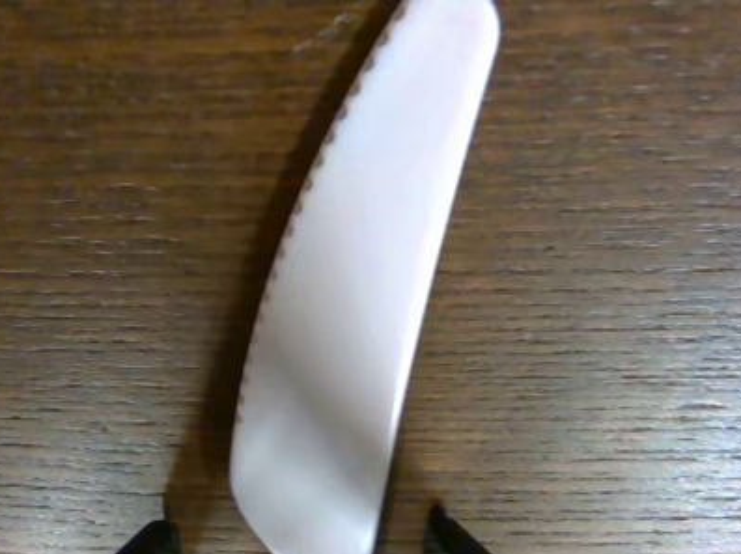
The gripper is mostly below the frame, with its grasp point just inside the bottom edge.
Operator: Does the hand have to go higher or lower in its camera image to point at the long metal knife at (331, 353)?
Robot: Per the wrist feed, pointing the jaws at the long metal knife at (331, 353) needs a move up.
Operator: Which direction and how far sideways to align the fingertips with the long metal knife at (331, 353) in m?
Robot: To be in line with the long metal knife at (331, 353), the fingertips should slide 0.004 m right.
